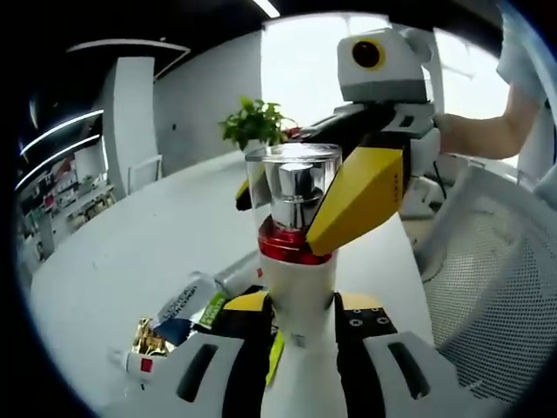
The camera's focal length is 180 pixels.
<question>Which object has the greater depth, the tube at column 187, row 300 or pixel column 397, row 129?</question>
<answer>the tube at column 187, row 300</answer>
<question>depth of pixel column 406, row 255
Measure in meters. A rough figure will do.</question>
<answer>0.24 meters</answer>
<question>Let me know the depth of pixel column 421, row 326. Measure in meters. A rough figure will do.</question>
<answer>0.13 meters</answer>
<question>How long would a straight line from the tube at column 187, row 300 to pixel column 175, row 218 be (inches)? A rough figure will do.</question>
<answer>12 inches</answer>
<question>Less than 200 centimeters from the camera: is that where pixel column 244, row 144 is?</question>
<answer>yep</answer>
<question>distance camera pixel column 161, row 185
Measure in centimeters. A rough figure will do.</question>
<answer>72 centimeters</answer>
